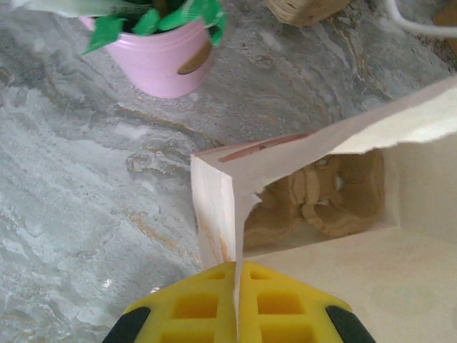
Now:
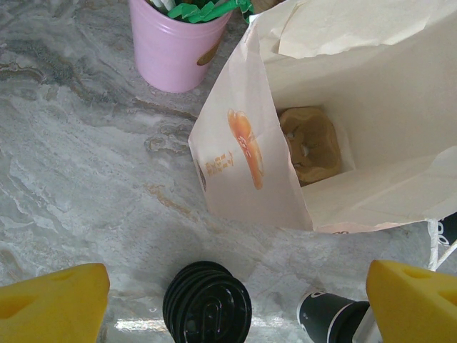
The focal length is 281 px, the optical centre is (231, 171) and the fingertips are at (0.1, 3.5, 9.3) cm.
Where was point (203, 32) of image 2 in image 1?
[168, 43]
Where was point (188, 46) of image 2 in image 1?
[155, 59]
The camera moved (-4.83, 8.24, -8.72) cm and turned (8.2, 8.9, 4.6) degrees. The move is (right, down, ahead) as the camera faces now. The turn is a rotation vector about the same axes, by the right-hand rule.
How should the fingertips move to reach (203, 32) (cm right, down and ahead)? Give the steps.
Same point in image 1: (168, 43)
Lens distortion: small
With the camera's turn undone = (168, 43) rotated by (-8.2, -8.9, -4.6) degrees = (116, 91)
Disparity in x = 116 - 203 = -87 px
Pixels from centre = 116 - 231 = -115 px
Depth = (focal length * move right - pixels from centre * move ahead) / disparity = (281 * (-4.83) - (-115) * (-8.72)) / (-87) = (-1357.23 - 1002.8) / (-87) = -2360.03 / (-87) = 27.1 cm
Right of the camera = (x - centre x) * depth / focal length = (203 - 231) * 27.1 / 281 = -2.7 cm
Down from the camera = (y - centre y) * depth / focal length = (32 - 171) * 27.1 / 281 = -13.4 cm
Offset = (right, down, depth) - fingertips = (-2.7, -13.4, 27.1) - (0.1, 3.5, 9.3) = (-2.8, -16.9, 17.8) cm
Between the fingers? no
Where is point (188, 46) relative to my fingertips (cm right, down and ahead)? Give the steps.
Same point in image 1: (155, 59)
Lens distortion: small
With the camera's turn undone = (155, 59) rotated by (-8.2, -8.9, -4.6) degrees = (103, 107)
Disparity in x = 103 - 188 = -85 px
Pixels from centre = 103 - 231 = -128 px
Depth = (focal length * move right - pixels from centre * move ahead) / disparity = (281 * (-4.83) - (-128) * (-8.72)) / (-85) = (-1357.23 - 1116.16) / (-85) = -2473.39 / (-85) = 29.1 cm
Right of the camera = (x - centre x) * depth / focal length = (188 - 231) * 29.1 / 281 = -4.5 cm
Down from the camera = (y - centre y) * depth / focal length = (46 - 171) * 29.1 / 281 = -12.9 cm
Offset = (right, down, depth) - fingertips = (-4.5, -12.9, 29.1) - (0.1, 3.5, 9.3) = (-4.6, -16.4, 19.8) cm
Between the fingers? no
